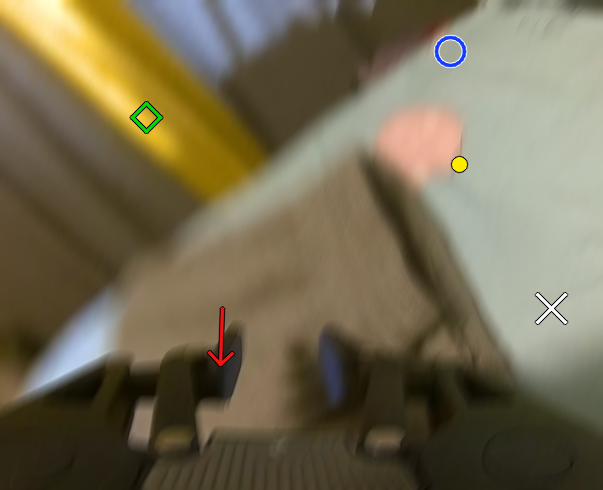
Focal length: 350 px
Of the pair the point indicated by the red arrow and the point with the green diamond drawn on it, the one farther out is the point with the green diamond drawn on it.
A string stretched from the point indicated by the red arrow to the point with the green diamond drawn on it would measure 115.0cm.
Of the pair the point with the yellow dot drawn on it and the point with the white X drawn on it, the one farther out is the point with the yellow dot drawn on it.
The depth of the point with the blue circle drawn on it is 39.1cm.
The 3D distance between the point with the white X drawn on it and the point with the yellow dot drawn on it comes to 14.9cm.
